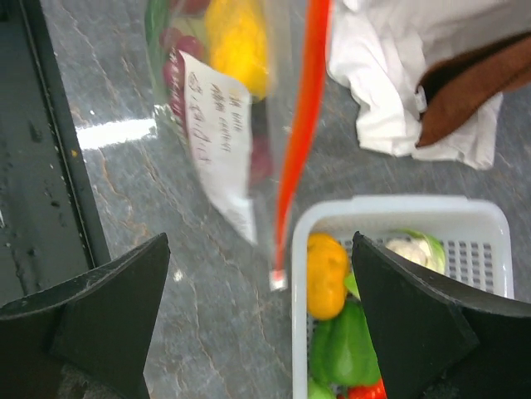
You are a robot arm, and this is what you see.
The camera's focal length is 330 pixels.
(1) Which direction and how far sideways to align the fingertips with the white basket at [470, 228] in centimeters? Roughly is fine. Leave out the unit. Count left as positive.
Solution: -25
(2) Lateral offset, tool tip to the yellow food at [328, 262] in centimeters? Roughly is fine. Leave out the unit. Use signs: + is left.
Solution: -7
